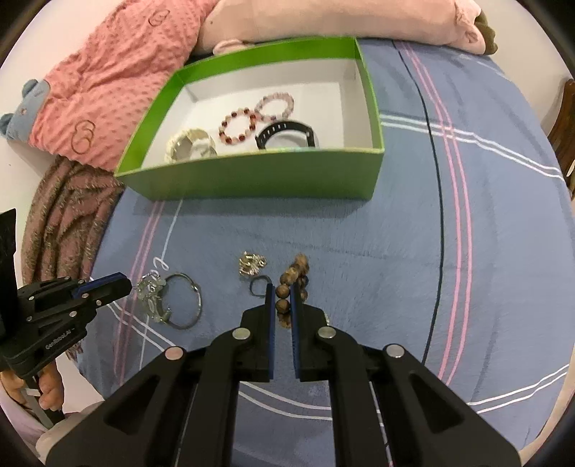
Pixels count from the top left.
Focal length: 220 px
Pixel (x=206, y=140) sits 27.0 centimetres from the camera.
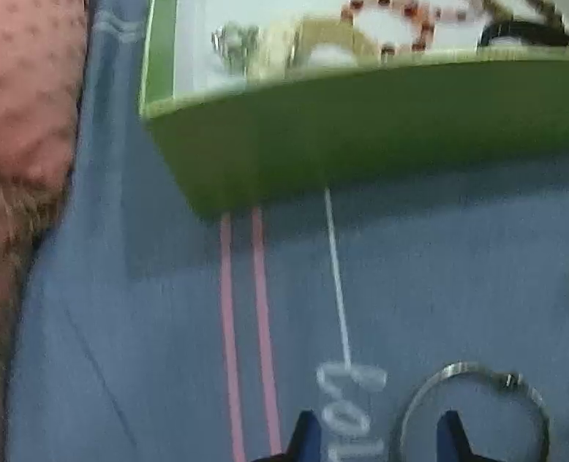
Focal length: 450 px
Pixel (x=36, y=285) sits 19.6 centimetres from the camera.
